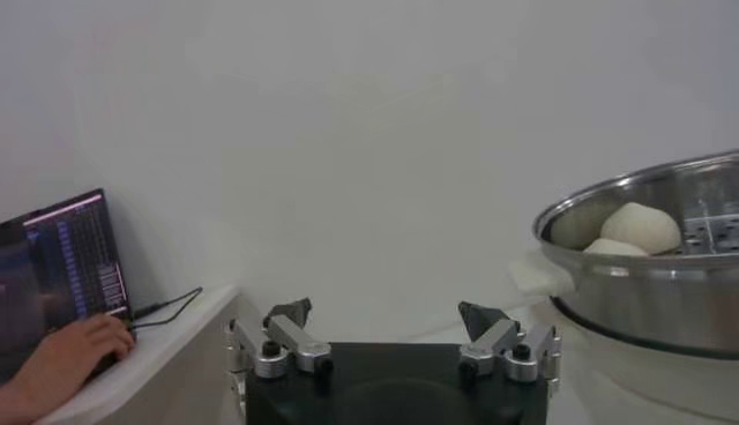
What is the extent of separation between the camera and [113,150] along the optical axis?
693 millimetres

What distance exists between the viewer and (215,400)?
2.513 ft

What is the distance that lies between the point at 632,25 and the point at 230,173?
0.711m

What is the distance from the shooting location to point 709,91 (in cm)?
59.9

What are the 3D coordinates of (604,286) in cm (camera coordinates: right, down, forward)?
(19.0, 5.9, 30.7)

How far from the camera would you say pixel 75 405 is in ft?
1.301

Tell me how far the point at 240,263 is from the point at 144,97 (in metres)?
0.344

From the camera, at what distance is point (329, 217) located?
69.0 centimetres

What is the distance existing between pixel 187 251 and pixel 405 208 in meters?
0.419

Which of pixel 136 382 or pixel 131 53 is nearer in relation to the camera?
pixel 136 382

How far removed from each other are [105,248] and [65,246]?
78 millimetres

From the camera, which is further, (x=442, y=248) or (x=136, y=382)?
(x=442, y=248)

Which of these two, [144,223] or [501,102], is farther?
[144,223]

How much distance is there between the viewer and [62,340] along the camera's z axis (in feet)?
1.462

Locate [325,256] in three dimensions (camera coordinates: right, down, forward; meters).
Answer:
(-0.085, 0.079, 0.702)

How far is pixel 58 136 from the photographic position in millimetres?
695

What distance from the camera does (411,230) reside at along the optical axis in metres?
0.685

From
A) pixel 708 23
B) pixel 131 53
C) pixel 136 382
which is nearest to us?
pixel 136 382

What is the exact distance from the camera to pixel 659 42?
59.2 cm

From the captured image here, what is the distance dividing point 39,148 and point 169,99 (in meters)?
0.272

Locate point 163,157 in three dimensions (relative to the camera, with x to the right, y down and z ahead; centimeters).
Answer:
(-38.0, -10.3, 69.0)

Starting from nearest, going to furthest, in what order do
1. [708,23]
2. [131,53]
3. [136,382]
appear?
[136,382]
[708,23]
[131,53]

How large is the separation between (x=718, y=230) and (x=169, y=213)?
0.824 m
